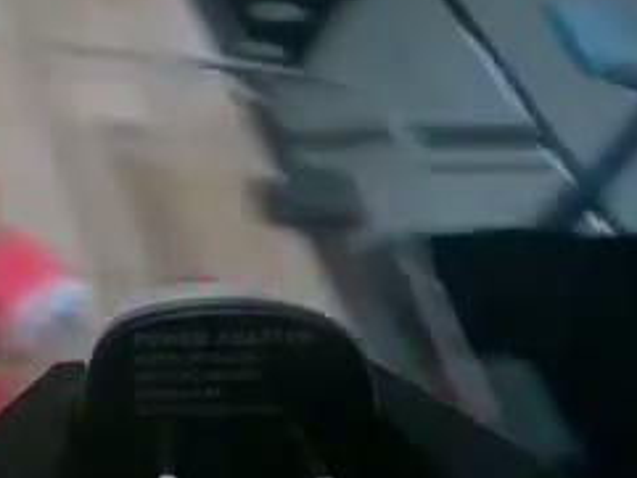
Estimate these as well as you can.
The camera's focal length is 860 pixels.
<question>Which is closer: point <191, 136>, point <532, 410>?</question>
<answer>point <532, 410></answer>
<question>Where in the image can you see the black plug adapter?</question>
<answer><220, 439></answer>
